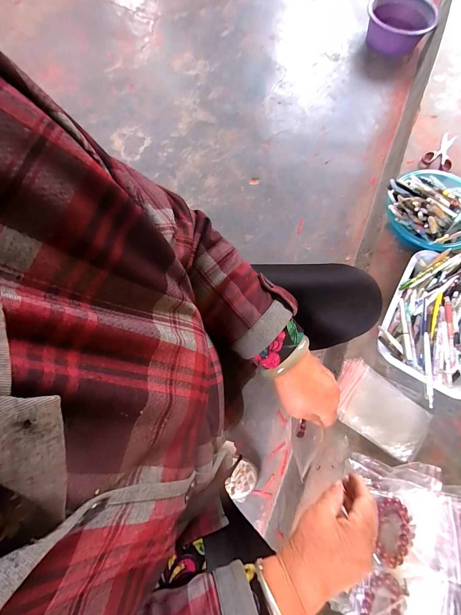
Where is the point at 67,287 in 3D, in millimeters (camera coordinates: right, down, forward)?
(-95, -13, 168)

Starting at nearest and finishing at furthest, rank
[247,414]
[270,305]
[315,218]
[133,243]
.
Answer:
[133,243], [270,305], [247,414], [315,218]

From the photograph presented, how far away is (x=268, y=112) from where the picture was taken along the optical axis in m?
0.992

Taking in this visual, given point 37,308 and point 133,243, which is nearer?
point 37,308

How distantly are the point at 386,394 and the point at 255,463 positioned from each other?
38.3 cm

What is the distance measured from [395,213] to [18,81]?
698 mm

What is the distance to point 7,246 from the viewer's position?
141 millimetres

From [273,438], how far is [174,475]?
24.15 inches

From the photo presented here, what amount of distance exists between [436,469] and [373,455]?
0.111 meters

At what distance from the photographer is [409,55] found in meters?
1.029

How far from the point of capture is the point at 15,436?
120 millimetres

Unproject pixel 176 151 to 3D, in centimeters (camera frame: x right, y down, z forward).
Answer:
(-19.9, -59.4, 101.5)

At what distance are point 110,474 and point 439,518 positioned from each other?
0.616m

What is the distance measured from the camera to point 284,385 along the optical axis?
337 mm

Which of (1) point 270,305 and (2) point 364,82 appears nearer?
(1) point 270,305

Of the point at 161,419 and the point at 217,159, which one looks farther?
the point at 217,159

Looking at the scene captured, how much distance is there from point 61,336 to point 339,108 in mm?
1291

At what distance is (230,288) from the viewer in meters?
0.324

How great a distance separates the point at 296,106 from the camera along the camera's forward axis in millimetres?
1016

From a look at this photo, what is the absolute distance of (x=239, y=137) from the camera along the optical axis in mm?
993

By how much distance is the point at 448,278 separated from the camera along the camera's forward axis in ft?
1.861

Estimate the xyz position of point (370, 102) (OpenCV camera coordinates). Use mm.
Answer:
(559, -818, 1002)

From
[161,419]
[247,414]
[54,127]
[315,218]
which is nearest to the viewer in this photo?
[54,127]
